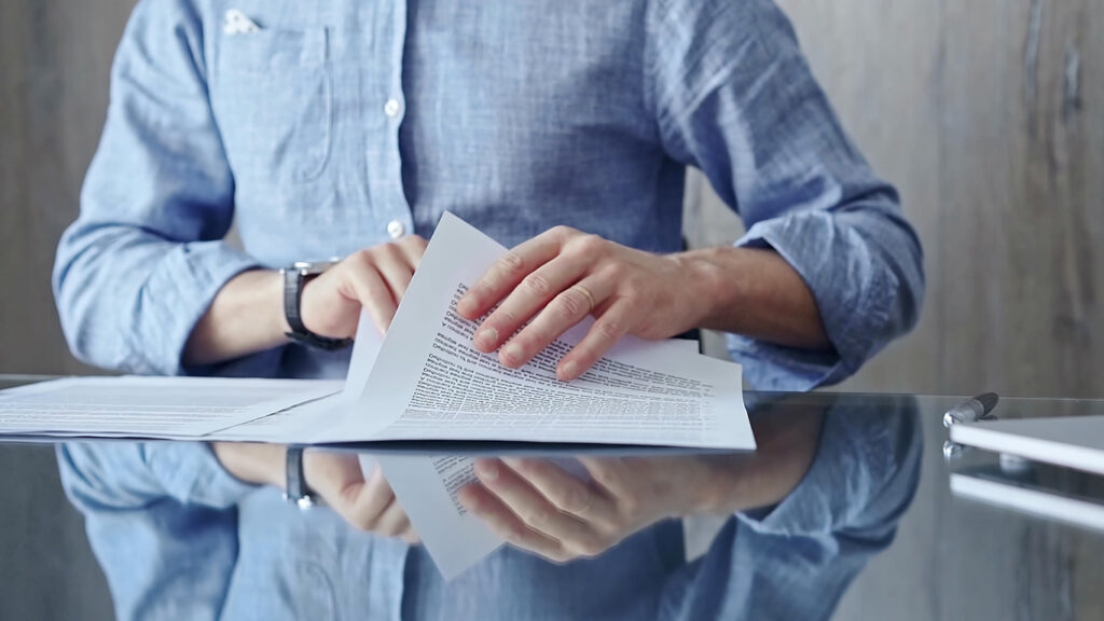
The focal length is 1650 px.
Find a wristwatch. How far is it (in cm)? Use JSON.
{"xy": [295, 299], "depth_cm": 124.8}
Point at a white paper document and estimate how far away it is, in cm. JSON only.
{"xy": [533, 392], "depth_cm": 100.3}
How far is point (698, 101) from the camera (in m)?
1.371
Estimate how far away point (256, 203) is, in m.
1.410
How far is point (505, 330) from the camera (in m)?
1.029
